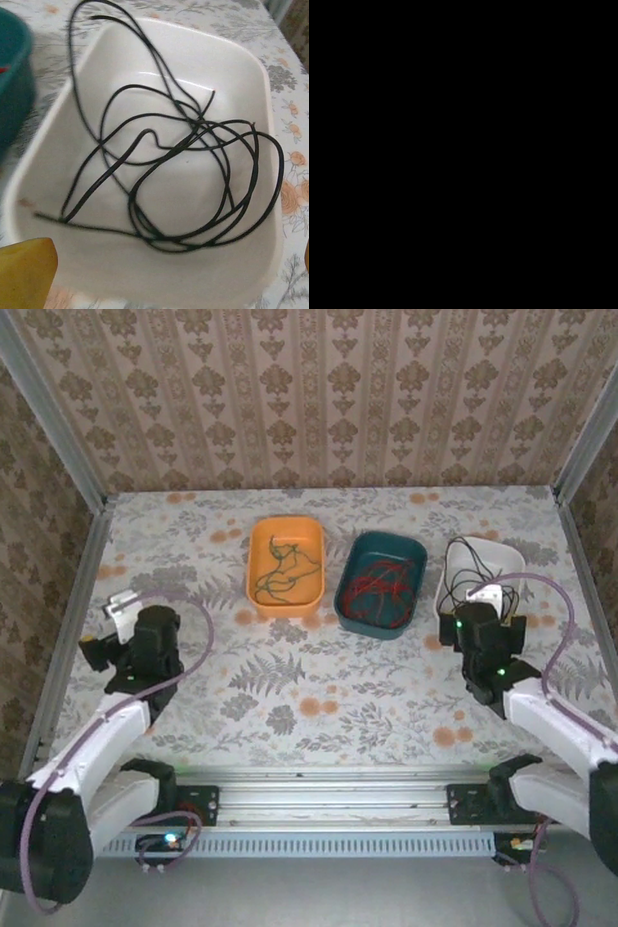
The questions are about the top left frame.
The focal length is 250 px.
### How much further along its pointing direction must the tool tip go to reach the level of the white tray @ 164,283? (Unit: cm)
5.6 cm

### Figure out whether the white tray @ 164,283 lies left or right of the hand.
Left

